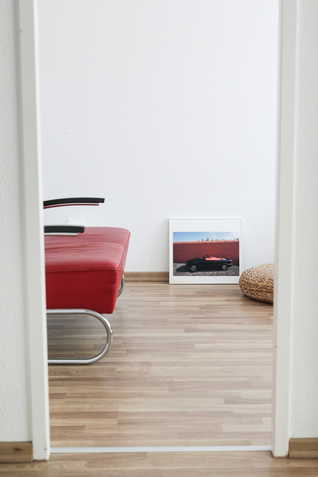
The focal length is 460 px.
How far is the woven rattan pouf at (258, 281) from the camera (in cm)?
306.8
